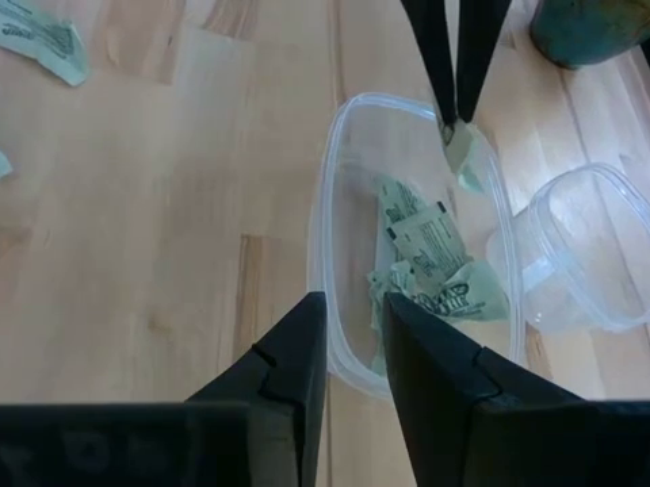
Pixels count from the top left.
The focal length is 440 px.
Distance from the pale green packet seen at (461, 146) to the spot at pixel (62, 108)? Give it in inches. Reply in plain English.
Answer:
Straight-line distance, the spot at pixel (62, 108) to the pale green packet seen at (461, 146): 7.2 in.
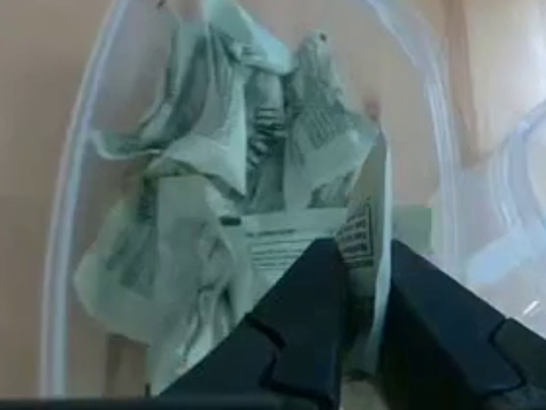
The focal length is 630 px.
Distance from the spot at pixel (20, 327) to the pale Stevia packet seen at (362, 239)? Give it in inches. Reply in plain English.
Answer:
Straight-line distance, the pale Stevia packet seen at (362, 239) to the spot at pixel (20, 327): 4.1 in.
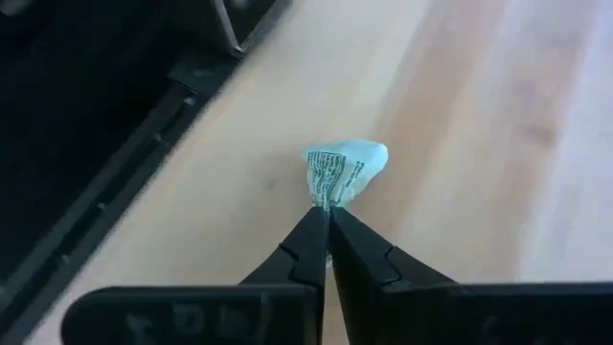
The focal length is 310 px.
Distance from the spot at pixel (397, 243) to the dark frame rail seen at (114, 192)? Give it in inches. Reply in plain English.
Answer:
Straight-line distance, the dark frame rail seen at (114, 192) to the spot at pixel (397, 243): 4.4 in.
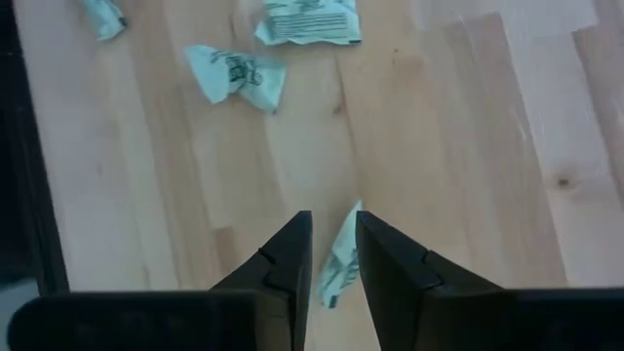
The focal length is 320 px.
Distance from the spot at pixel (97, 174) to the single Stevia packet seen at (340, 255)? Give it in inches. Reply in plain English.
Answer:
Straight-line distance, the single Stevia packet seen at (340, 255) to the spot at pixel (97, 174): 6.0 in.
